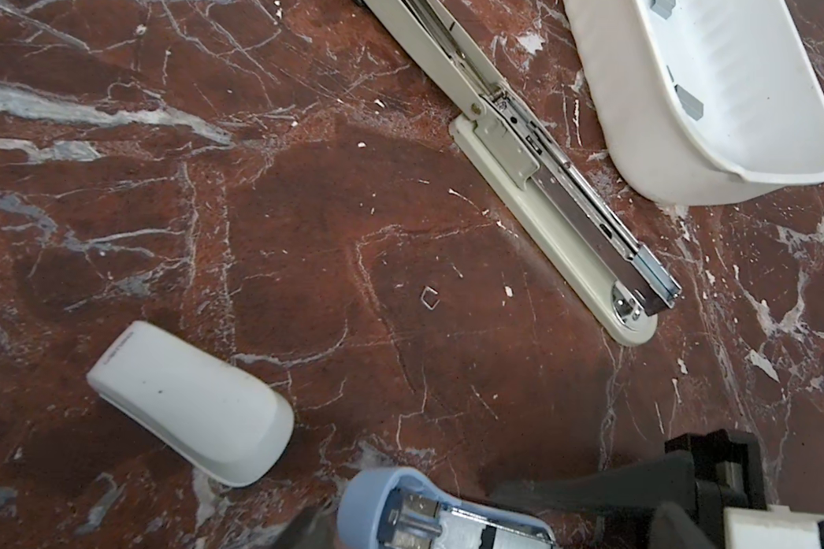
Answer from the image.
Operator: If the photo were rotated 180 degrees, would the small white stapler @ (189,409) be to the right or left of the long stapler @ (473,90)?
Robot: Right
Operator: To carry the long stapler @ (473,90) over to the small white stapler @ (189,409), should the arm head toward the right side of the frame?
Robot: No
